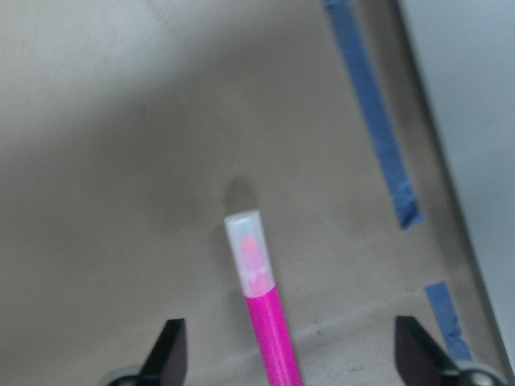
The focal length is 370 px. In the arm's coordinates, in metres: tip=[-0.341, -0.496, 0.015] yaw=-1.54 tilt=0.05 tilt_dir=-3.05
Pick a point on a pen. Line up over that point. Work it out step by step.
Pen: at (261, 305)
Spot straight below the gripper: (285, 306)
Gap right in the image ≈ -0.011 m
Gap up in the image ≈ 0.004 m
Image right, in the arm's axes = (cos(yaw), sin(yaw)) = (cos(-1.54), sin(-1.54)) = (0.031, -1.000)
Image up, in the arm's axes = (-sin(yaw), cos(yaw)) = (1.000, 0.031)
Move = gap right · image right + gap up · image up = -0.011 · (0.031, -1.000) + 0.004 · (1.000, 0.031) = (0.004, 0.011) m
New position = tip + move = (-0.341, -0.496) + (0.004, 0.011) = (-0.337, -0.485) m
Distance to move = √(0.004² + 0.011²) = 0.012 m
Lined up already (within 0.02 m)? 0.012 < 0.02, so yes
